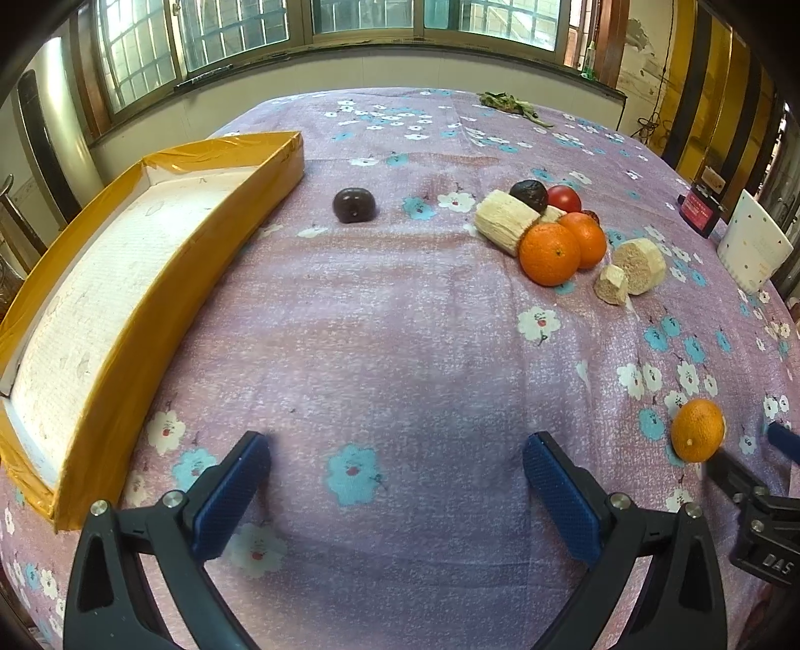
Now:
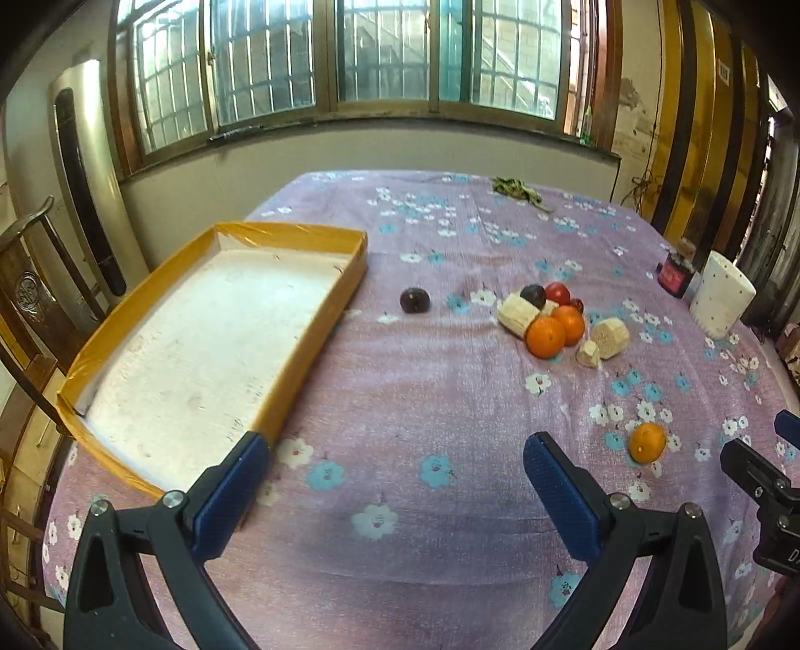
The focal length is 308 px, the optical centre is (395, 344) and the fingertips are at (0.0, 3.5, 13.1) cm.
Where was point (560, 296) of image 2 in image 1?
[568, 203]
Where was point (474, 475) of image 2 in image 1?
[420, 485]
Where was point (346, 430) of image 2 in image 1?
[226, 398]
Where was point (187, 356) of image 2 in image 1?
[88, 311]
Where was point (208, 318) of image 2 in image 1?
[116, 262]
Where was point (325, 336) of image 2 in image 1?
[222, 261]
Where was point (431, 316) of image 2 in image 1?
[377, 224]
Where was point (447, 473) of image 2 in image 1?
[371, 480]
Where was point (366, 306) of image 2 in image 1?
[290, 219]
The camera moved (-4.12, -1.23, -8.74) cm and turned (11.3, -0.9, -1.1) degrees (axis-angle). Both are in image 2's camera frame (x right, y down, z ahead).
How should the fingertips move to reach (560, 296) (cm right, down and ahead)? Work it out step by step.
Match in image 1: (568, 203)
Lens distortion: too large to triangulate
Depth by eye ≈ 27.3 cm
Right of the camera ≈ 16.5 cm
Down from the camera ≈ -4.8 cm
From the fingertips = (right, down, depth) - fingertips = (16.5, -4.8, 27.3) - (0.0, 3.5, 13.1) = (16.5, -8.3, 14.2) cm
If I closed now, would that point be between the fingertips? no
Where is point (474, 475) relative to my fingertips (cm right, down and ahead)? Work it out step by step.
Match in image 1: (420, 485)
Lens distortion: small
With the camera's turn undone = (420, 485) rotated by (-11.3, 0.9, 1.1) degrees = (425, 568)
Shift in y = 568 - 475 = 93 px
Pixels from centre = 568 - 344 = 224 px
Depth = (focal length × move down - pixels from centre × move ahead) / shift = (308 × (-1.23) - 224 × (-8.74)) / 93 = (-378.84 - (-1957.76)) / 93 = 1578.92 / 93 = 17.0 cm
Right of the camera ≈ 4.8 cm
Down from the camera ≈ 7.9 cm
From the fingertips = (right, down, depth) - fingertips = (4.8, 7.9, 17.0) - (0.0, 3.5, 13.1) = (4.8, 4.4, 3.9) cm
If I closed now, would that point be between the fingertips? no
